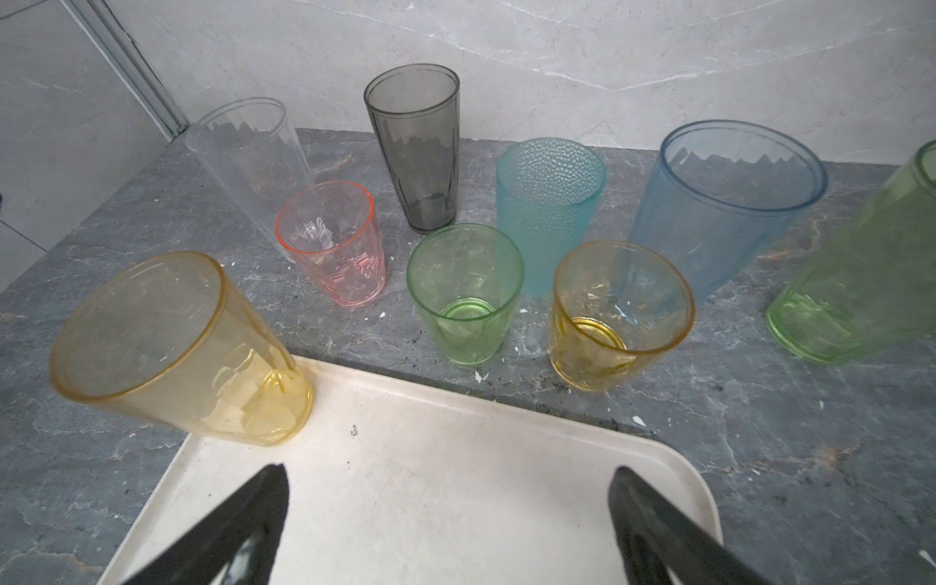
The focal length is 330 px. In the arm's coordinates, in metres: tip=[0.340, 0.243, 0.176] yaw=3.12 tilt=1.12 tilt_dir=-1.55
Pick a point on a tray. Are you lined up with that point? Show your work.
Tray: at (456, 481)
Where the gripper would land, going straight down: (474, 526)
Error right in the picture ≈ -0.013 m
Error up in the picture ≈ 0.026 m
Picture right, in the arm's axes = (cos(yaw), sin(yaw)) = (cos(3.12), sin(3.12)) = (-1.000, 0.022)
Picture up, in the arm's axes = (-sin(yaw), cos(yaw)) = (-0.022, -1.000)
Move = error right × picture right + error up × picture up = -0.013 × (-1.000, 0.022) + 0.026 × (-0.022, -1.000) = (0.012, -0.026) m
Goal = tip + move = (0.340, 0.243) + (0.012, -0.026) = (0.352, 0.217) m
Length of the move = √(0.012² + (-0.026)²) = 0.029 m
Lined up (within 0.02 m)? 0.029 ≥ 0.02, so no
